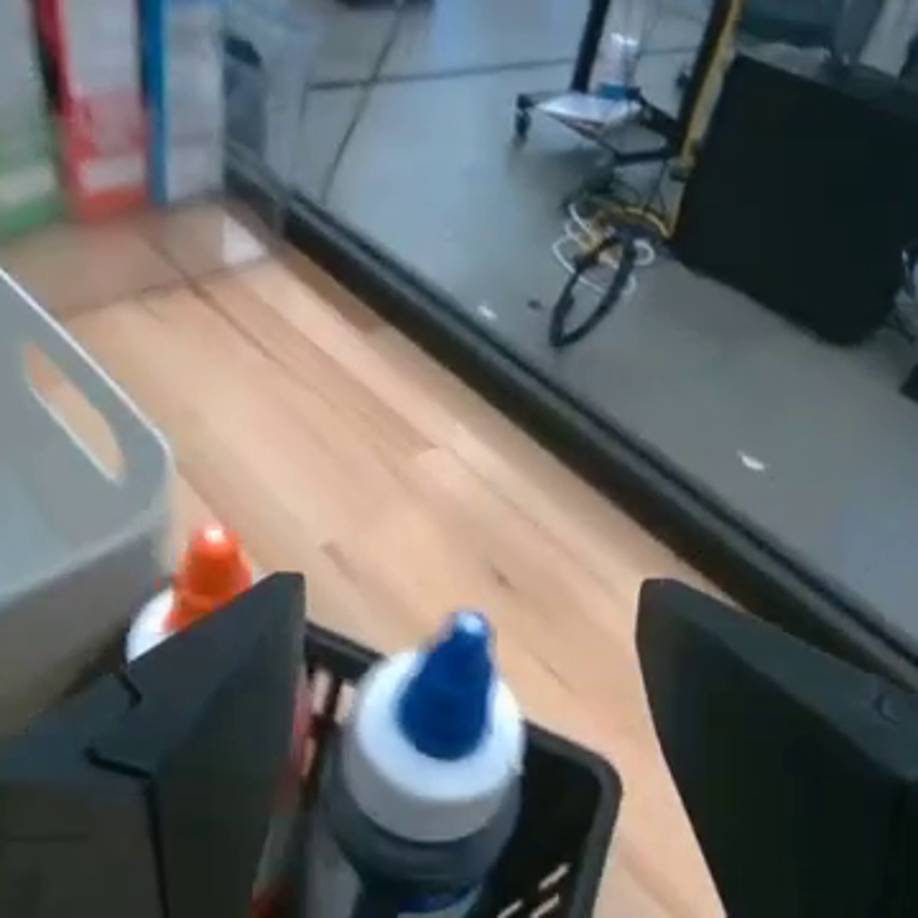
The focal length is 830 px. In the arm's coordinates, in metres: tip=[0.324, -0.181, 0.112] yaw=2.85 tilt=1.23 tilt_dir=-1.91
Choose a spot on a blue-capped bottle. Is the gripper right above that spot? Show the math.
Blue-capped bottle: at (427, 710)
Where the gripper would land: (467, 673)
Gap right in the image ≈ -0.004 m
Gap up in the image ≈ -0.001 m
Image right, in the arm's axes = (cos(yaw), sin(yaw)) = (cos(2.85), sin(2.85)) = (-0.958, 0.287)
Image up, in the arm's axes = (-sin(yaw), cos(yaw)) = (-0.287, -0.958)
Move = gap right × image right + gap up × image up = -0.004 × (-0.958, 0.287) + (-0.001) × (-0.287, -0.958) = (0.004, 0.000) m
New position = tip + move = (0.324, -0.181) + (0.004, 0.000) = (0.328, -0.181) m
Distance to move = √(0.004² + 0.000²) = 0.004 m
Lined up (within 0.02 m)? 0.004 < 0.02, so yes
